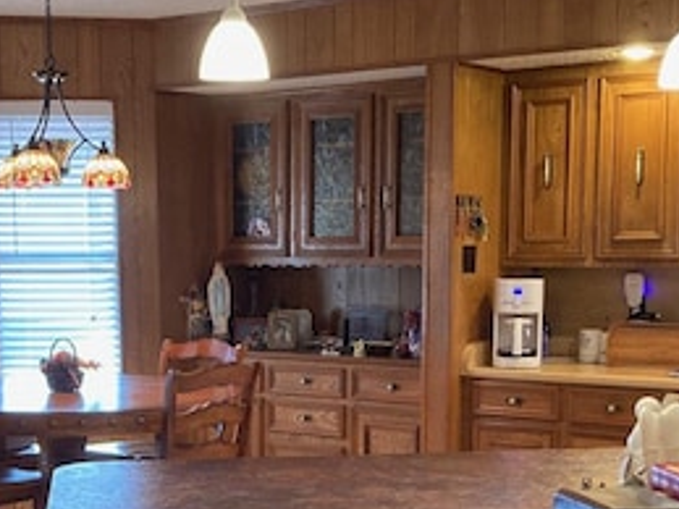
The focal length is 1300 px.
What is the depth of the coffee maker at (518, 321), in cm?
541.0
